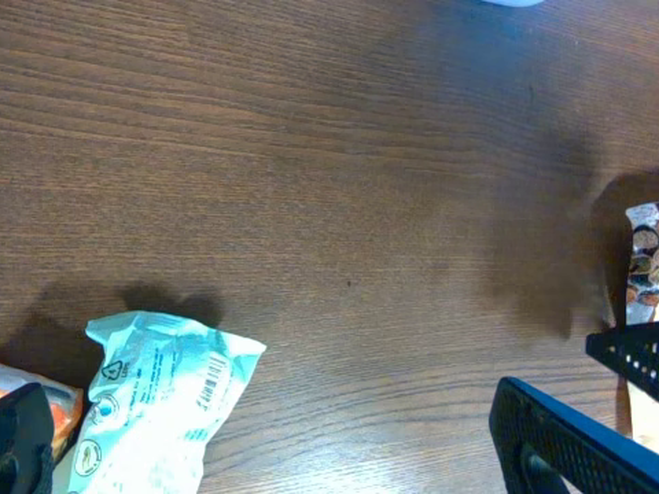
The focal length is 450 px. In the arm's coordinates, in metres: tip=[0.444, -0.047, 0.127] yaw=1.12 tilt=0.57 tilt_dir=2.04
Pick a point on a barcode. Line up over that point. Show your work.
Barcode: at (216, 364)
Spot straight below the gripper: (180, 318)
Offset right in the picture ≈ 0.014 m
Offset up in the picture ≈ -0.020 m
Picture right, in the arm's axes = (cos(yaw), sin(yaw)) = (cos(1.12), sin(1.12)) = (0.436, 0.900)
Picture up, in the arm's axes = (-sin(yaw), cos(yaw)) = (-0.900, 0.436)
Move = offset right × picture right + offset up × picture up = 0.014 × (0.436, 0.900) + (-0.020) × (-0.900, 0.436) = (0.024, 0.004) m
Target = tip + move = (0.444, -0.047) + (0.024, 0.004) = (0.468, -0.043) m
Length of the move = √(0.024² + 0.004²) = 0.024 m
Lined up already (within 0.02 m)? 0.024 ≥ 0.02, so no
